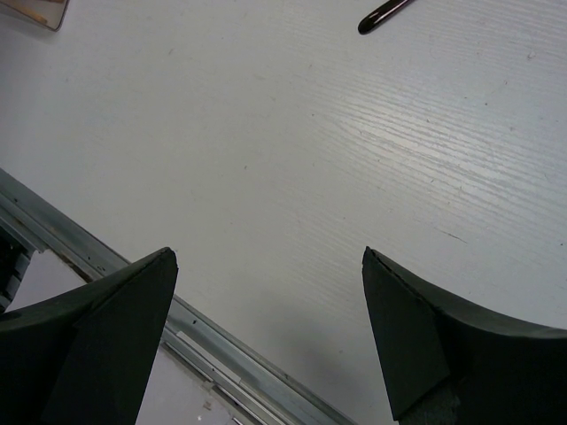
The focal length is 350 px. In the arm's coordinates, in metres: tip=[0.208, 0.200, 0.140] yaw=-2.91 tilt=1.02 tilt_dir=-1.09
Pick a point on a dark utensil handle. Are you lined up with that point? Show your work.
Dark utensil handle: at (376, 18)
Where the gripper would land if it went straight down: (337, 252)
Offset right in the image ~ 0.035 m
Offset up in the image ~ 0.178 m
Image right, in the arm's axes = (cos(yaw), sin(yaw)) = (cos(-2.91), sin(-2.91)) = (-0.973, -0.230)
Image up, in the arm's axes = (-sin(yaw), cos(yaw)) = (0.230, -0.973)
Move = offset right * image right + offset up * image up = 0.035 * (-0.973, -0.230) + 0.178 * (0.230, -0.973) = (0.007, -0.181) m
Target = tip + move = (0.208, 0.200) + (0.007, -0.181) = (0.215, 0.019) m
Length of the move = sqrt(0.007**2 + (-0.181)**2) = 0.181 m
Lined up (within 0.02 m)? 0.181 >= 0.02, so no
